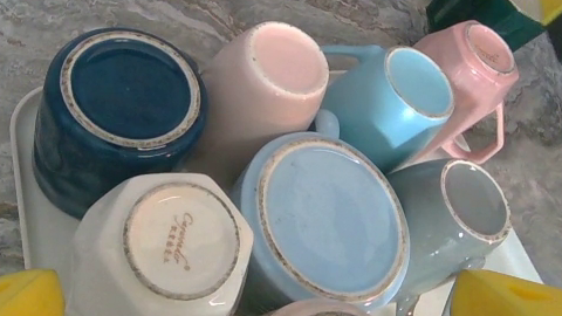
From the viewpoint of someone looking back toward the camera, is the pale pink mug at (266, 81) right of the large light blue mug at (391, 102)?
yes
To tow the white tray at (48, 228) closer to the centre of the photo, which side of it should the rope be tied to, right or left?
right
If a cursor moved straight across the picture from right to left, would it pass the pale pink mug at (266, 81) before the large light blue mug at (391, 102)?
no
